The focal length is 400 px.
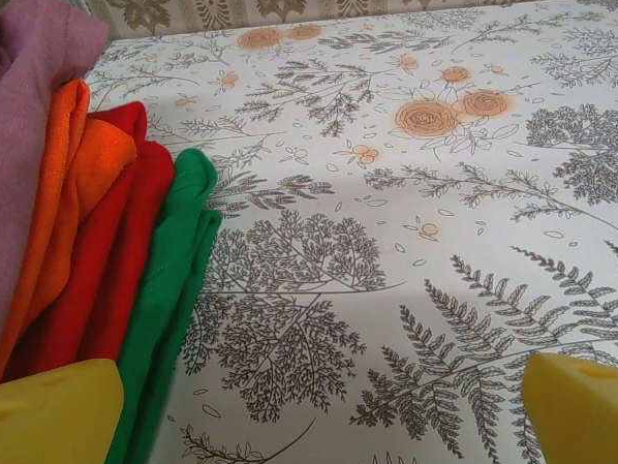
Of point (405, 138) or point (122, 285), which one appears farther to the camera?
point (405, 138)

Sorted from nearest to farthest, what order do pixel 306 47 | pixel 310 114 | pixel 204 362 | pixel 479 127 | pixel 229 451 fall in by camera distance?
pixel 229 451 → pixel 204 362 → pixel 479 127 → pixel 310 114 → pixel 306 47

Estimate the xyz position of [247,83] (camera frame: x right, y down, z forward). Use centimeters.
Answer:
(-4.8, -11.6, 31.1)

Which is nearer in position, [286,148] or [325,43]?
[286,148]

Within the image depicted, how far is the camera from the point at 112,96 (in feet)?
1.055

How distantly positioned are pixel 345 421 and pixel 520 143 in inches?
7.35

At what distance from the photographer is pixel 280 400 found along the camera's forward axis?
0.528 feet

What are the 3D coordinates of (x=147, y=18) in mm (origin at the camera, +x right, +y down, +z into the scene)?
(-168, -222, 412)

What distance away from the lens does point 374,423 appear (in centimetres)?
15.2

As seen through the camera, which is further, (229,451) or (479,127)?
(479,127)

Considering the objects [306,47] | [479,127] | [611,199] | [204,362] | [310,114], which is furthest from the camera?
[306,47]

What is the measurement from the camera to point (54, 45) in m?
0.140

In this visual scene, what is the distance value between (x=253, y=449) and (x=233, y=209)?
124 mm

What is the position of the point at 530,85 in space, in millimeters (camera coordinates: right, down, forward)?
(151, -100, 270)

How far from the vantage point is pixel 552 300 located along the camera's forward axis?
0.173 m

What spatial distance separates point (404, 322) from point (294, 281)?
0.055 metres

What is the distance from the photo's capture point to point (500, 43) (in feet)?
1.006

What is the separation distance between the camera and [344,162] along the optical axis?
243 mm

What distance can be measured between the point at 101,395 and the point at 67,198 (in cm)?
8.2

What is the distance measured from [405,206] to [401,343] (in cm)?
7.8

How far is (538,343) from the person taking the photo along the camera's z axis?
0.533 ft

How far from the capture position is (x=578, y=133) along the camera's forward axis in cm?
23.5

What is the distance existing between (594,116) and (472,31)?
0.423ft
